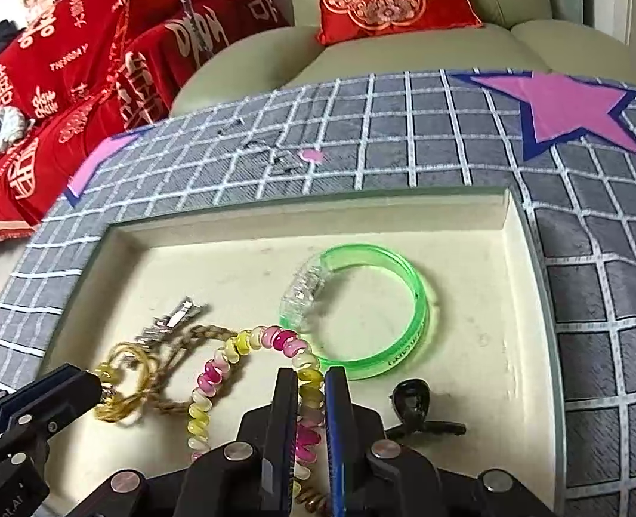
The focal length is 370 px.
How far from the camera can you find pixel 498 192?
18.4cm

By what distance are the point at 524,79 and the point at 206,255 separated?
1.192 feet

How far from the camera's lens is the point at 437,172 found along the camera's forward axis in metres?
0.250

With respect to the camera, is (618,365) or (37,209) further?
(37,209)

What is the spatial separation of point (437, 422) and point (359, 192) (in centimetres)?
13.2

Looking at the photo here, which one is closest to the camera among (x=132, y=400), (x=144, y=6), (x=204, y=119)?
(x=132, y=400)

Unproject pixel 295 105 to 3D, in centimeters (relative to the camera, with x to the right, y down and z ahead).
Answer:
(-2.3, -16.3, 36.6)

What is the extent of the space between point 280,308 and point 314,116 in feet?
0.736

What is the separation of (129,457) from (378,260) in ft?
0.605

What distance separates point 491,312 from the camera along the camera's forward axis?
0.175 metres

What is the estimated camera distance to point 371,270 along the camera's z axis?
208 millimetres

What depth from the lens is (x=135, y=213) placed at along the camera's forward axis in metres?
0.321

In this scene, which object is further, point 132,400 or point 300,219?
point 300,219

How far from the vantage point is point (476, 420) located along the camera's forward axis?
0.143m

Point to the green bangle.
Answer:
[377, 310]

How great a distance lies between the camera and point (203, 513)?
0.167 feet

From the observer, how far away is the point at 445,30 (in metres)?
0.693

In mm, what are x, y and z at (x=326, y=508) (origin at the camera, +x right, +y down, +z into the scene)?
(4, 108, 133)
